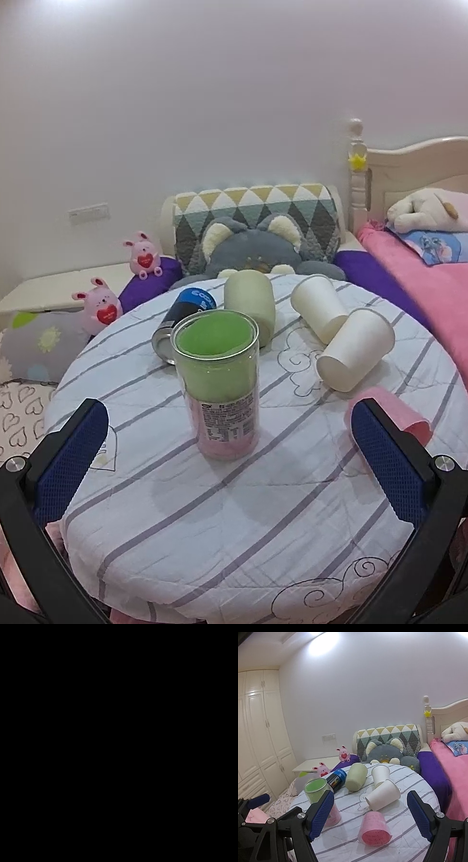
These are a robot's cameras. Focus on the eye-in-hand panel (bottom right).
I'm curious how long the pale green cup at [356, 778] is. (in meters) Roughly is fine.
~0.12 m
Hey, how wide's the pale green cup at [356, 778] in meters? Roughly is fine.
~0.07 m
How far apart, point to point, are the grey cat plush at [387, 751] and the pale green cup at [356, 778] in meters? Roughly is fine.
~0.66 m
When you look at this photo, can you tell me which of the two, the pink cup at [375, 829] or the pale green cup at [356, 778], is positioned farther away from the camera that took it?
the pale green cup
